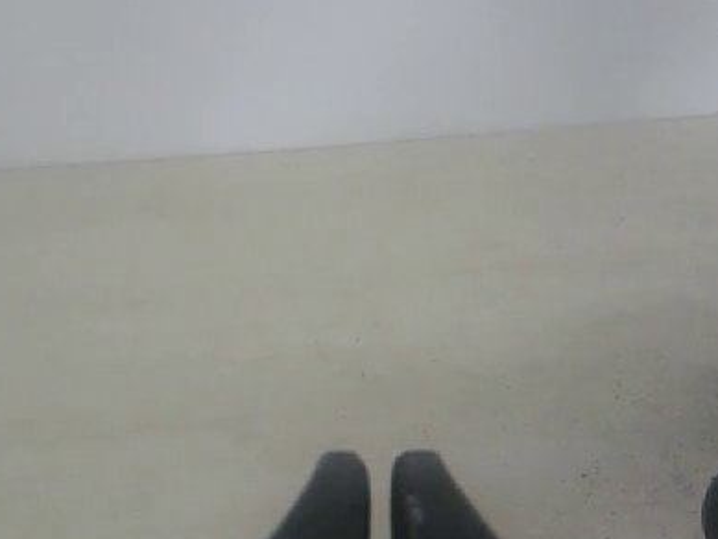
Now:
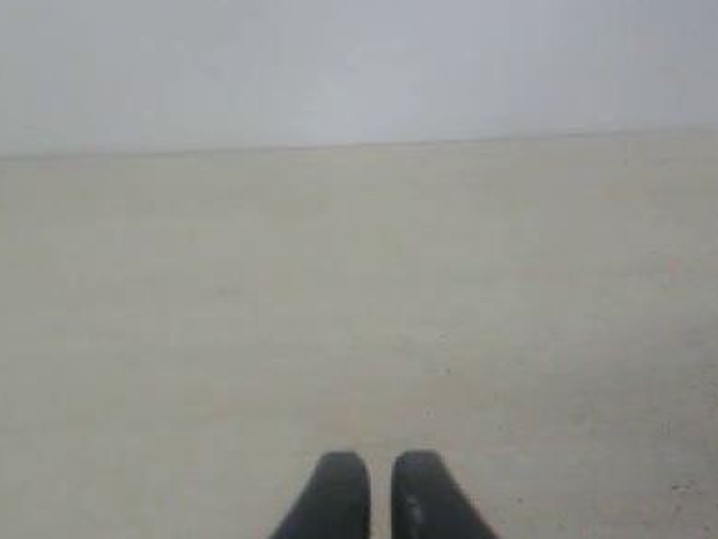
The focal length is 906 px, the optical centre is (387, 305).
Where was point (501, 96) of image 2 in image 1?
[405, 98]
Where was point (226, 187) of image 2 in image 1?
[131, 197]
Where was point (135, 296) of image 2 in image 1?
[38, 313]
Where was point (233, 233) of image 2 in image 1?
[140, 244]
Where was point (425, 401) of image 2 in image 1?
[339, 405]
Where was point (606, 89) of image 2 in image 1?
[508, 88]
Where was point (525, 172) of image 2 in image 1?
[432, 172]
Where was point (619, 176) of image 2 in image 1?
[524, 172]
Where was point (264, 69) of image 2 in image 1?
[165, 76]
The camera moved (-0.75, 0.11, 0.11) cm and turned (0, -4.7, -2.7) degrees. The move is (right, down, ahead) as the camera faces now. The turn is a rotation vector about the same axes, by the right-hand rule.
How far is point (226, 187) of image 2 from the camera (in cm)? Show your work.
Match in image 1: (131, 197)
Lens distortion: small
With the camera's turn undone = (131, 197) rotated by (0, 4.7, 2.7) degrees = (215, 189)
Parallax in x = 215 - 226 = -11 px
Pixels from centre = 215 - 387 = -172 px
Depth = (focal length * move right - pixels from centre * move ahead) / parallax = (906 * (-0.75) - (-172) * 0.11) / (-11) = (-679.5 - (-18.92)) / (-11) = -660.58 / (-11) = 60.1 cm
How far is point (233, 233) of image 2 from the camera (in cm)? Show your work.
Match in image 1: (140, 244)
Lens distortion: small
With the camera's turn undone = (140, 244) rotated by (0, 4.7, 2.7) degrees = (221, 236)
Parallax in x = 221 - 233 = -12 px
Pixels from centre = 221 - 387 = -166 px
Depth = (focal length * move right - pixels from centre * move ahead) / parallax = (906 * (-0.75) - (-166) * 0.11) / (-12) = (-679.5 - (-18.26)) / (-12) = -661.24 / (-12) = 55.1 cm
